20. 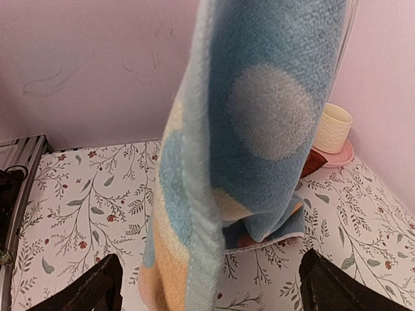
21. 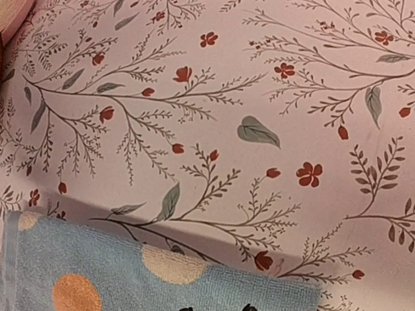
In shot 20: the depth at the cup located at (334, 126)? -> 413 mm.
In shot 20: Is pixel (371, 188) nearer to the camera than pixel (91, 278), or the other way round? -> Pixel (91, 278).
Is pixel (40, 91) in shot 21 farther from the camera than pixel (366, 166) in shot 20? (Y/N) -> N.
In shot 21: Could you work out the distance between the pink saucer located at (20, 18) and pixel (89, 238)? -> 389 mm.
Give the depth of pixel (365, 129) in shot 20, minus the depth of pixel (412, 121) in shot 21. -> 298 mm.
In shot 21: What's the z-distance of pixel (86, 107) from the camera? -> 250 mm.
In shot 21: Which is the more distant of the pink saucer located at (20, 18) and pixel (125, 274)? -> The pink saucer located at (20, 18).
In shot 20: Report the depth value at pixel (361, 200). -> 356 mm.
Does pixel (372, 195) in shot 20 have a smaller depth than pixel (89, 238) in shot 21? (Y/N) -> N.
